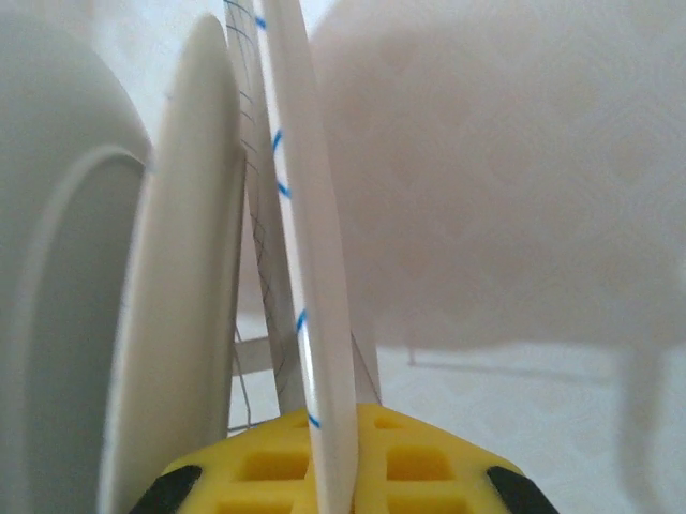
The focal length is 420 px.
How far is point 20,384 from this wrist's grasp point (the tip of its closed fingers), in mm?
76

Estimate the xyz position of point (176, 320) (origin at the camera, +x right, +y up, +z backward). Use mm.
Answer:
(-31, -11, -79)

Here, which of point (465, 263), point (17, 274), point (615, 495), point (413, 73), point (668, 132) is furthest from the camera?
point (615, 495)

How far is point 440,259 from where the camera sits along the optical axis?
0.297m

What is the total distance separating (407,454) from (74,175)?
123 mm

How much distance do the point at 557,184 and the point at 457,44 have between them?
9.9 cm

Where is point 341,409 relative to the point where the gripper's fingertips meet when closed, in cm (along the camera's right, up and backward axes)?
(-0.1, 1.4, 3.0)

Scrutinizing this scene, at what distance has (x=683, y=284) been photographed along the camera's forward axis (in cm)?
23.9

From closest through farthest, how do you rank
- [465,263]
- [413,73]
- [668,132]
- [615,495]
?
1. [668,132]
2. [413,73]
3. [465,263]
4. [615,495]

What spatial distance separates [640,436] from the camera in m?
0.289

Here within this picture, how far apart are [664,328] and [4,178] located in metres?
0.322

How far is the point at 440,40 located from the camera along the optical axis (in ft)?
0.783

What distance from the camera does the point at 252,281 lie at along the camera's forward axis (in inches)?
15.07

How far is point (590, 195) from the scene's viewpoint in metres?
0.240

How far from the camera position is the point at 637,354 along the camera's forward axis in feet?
0.877

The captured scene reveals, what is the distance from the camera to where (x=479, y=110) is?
0.807 feet

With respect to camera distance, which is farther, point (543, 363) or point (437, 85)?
point (543, 363)

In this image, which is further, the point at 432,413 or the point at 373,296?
the point at 432,413

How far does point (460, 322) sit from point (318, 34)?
0.220 metres

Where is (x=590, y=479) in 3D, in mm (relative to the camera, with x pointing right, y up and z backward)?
(190, -168, -321)

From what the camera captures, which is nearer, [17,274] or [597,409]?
[17,274]

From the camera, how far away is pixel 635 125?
0.218 meters

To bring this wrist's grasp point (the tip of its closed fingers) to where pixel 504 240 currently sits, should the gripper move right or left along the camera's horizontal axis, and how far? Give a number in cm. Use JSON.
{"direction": "right", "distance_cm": 10.4}

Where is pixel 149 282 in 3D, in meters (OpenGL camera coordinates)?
(-0.033, -0.004, -0.072)

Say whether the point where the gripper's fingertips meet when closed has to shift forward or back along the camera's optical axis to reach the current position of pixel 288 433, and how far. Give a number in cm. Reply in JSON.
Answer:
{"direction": "back", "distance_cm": 1.9}

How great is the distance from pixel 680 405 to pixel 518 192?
17.5 cm

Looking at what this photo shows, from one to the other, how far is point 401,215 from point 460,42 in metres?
0.112
